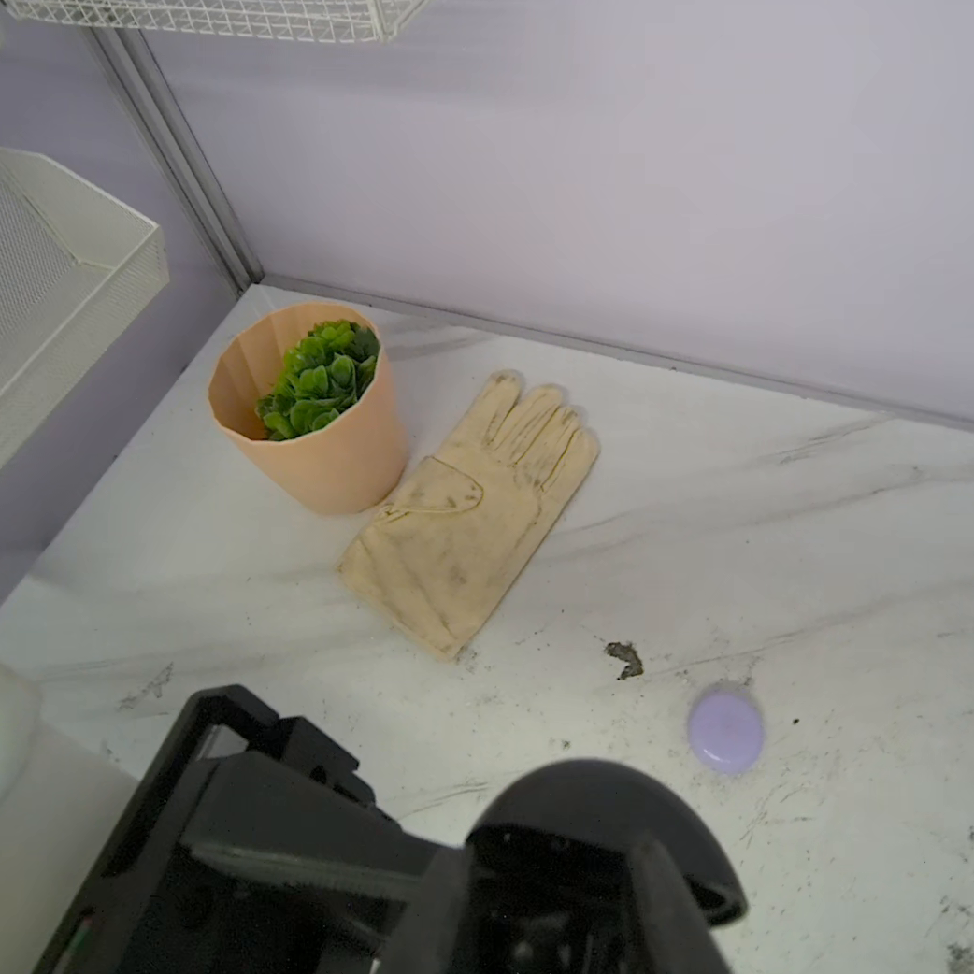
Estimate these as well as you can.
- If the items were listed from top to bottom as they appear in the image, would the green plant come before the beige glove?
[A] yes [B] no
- [A]
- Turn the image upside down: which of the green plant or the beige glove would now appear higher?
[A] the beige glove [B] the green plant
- [A]
